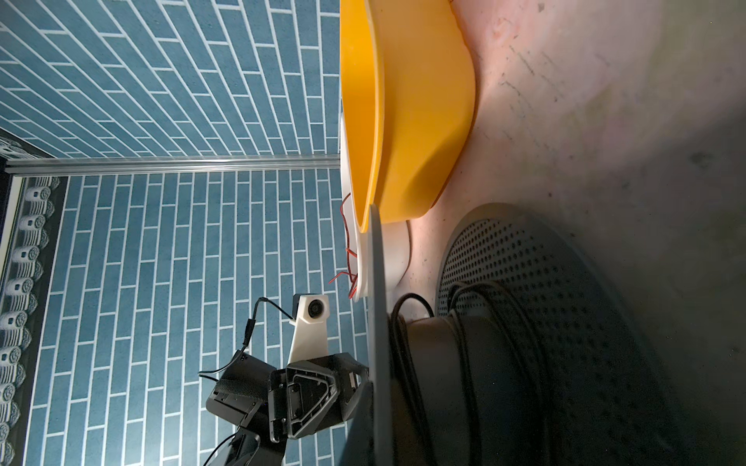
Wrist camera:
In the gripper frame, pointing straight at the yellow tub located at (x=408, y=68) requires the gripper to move up.
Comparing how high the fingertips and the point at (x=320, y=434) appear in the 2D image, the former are higher.
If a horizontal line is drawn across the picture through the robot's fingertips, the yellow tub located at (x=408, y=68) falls above it.
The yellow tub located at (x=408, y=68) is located 0.143 metres from the end effector's fingertips.
